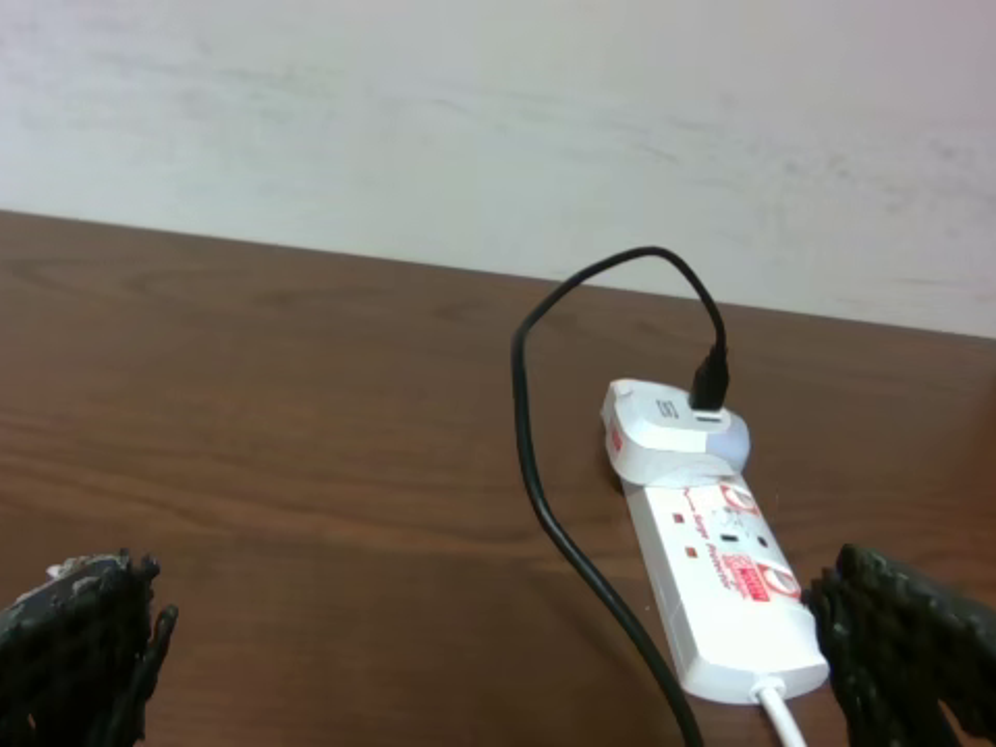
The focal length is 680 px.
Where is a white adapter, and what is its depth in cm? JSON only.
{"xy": [737, 621], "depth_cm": 27.5}
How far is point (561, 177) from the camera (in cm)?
57.1
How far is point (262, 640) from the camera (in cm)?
26.8
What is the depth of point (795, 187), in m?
0.570
